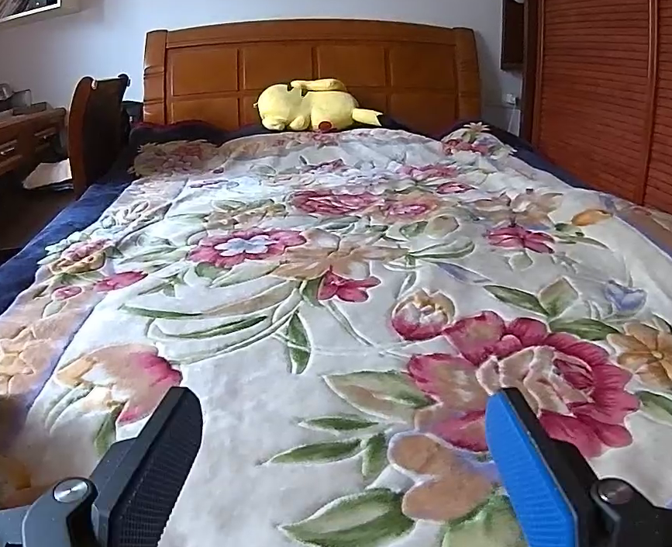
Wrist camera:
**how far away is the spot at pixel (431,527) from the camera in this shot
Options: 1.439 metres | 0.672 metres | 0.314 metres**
0.314 metres

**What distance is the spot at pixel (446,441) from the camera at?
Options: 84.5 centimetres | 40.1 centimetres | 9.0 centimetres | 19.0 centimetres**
40.1 centimetres

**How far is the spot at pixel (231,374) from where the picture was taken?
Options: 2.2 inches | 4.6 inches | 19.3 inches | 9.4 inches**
19.3 inches

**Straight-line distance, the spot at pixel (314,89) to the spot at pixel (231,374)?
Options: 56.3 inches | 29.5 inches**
56.3 inches

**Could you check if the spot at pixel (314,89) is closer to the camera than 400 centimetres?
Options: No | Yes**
Yes

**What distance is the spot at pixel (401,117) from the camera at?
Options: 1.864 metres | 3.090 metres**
1.864 metres

